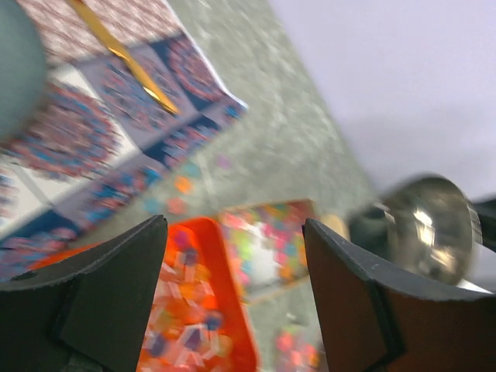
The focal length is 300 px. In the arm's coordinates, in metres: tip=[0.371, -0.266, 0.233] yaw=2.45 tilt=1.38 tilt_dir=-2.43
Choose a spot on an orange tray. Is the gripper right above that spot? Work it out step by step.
Orange tray: at (194, 325)
Spot straight below the gripper: (99, 272)
Gap right in the picture: about 0.112 m
Gap up in the picture: about -0.045 m
Picture right, in the arm's axes = (cos(yaw), sin(yaw)) = (cos(2.45), sin(2.45)) = (-0.770, 0.638)
Picture up, in the arm's axes = (-sin(yaw), cos(yaw)) = (-0.638, -0.770)
Move = gap right * picture right + gap up * picture up = 0.112 * (-0.770, 0.638) + (-0.045) * (-0.638, -0.770) = (-0.058, 0.106) m
Goal = tip + move = (0.371, -0.266) + (-0.058, 0.106) = (0.313, -0.160) m
Length of the move = sqrt((-0.058)^2 + 0.106^2) = 0.121 m
Lined up (within 0.02 m)? 0.121 >= 0.02, so no
